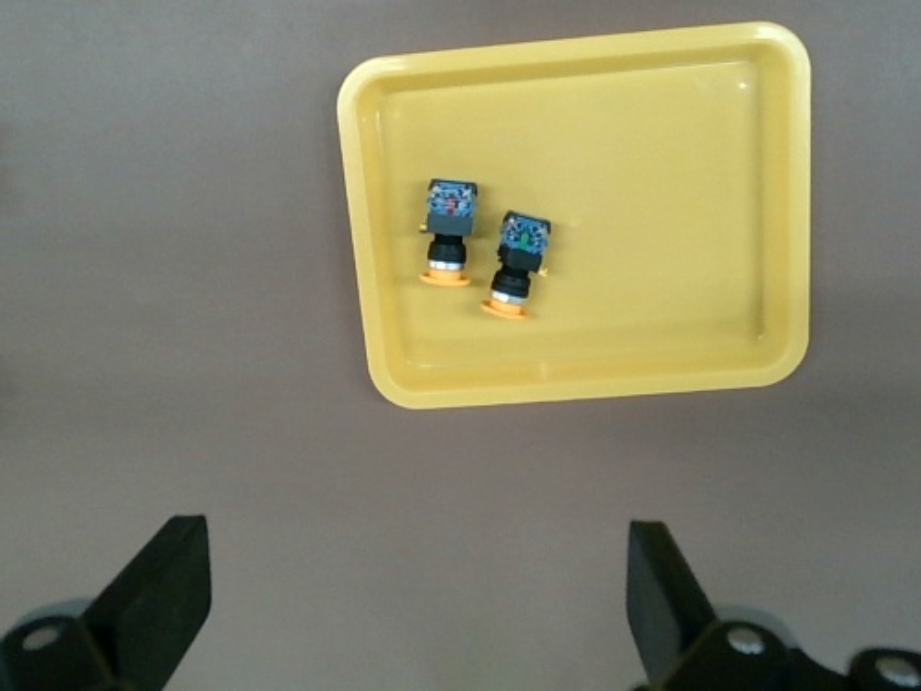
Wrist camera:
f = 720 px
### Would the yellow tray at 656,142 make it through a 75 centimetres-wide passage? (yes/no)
yes

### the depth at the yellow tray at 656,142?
534 millimetres

